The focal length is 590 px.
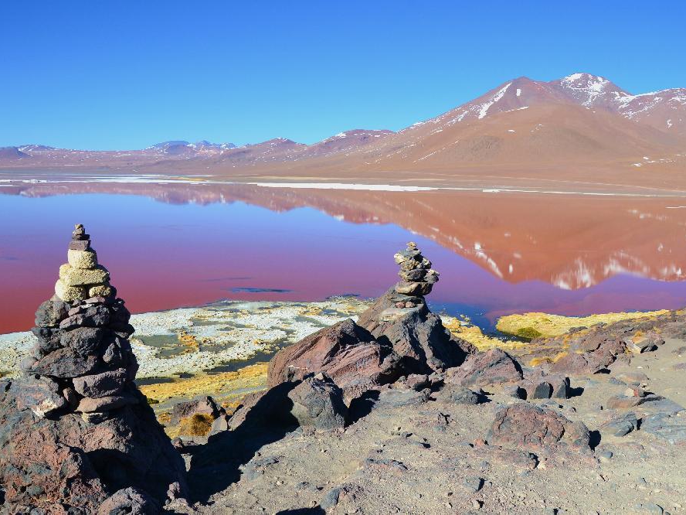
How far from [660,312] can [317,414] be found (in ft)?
51.9

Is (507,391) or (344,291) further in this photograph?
(344,291)

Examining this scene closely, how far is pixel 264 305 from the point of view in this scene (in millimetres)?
21399

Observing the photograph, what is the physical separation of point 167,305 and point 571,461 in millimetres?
17324

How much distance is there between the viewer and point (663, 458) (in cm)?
656

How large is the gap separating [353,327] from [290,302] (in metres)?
11.3

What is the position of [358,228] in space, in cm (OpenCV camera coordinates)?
(113, -215, 4383)

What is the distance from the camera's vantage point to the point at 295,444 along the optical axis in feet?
25.3

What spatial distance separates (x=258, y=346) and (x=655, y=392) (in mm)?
10635

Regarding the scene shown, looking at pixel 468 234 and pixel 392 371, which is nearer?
pixel 392 371

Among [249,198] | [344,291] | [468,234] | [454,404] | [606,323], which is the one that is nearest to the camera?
[454,404]

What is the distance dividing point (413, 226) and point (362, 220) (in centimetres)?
538

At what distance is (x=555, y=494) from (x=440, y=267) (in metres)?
23.5

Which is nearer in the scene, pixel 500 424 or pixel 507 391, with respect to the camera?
pixel 500 424

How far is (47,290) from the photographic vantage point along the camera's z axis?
23.2 metres

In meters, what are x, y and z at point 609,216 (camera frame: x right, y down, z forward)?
(21.73, -3.31, 47.60)

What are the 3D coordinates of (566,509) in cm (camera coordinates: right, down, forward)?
(220, 247, 575)

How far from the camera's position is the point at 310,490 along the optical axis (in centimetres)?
644

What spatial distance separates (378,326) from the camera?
12367 millimetres

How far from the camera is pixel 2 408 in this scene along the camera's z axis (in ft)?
20.1

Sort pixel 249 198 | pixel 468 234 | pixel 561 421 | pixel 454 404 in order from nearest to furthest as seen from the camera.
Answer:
pixel 561 421 → pixel 454 404 → pixel 468 234 → pixel 249 198

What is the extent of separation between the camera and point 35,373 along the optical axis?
6212 mm

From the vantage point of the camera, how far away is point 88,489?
5686mm
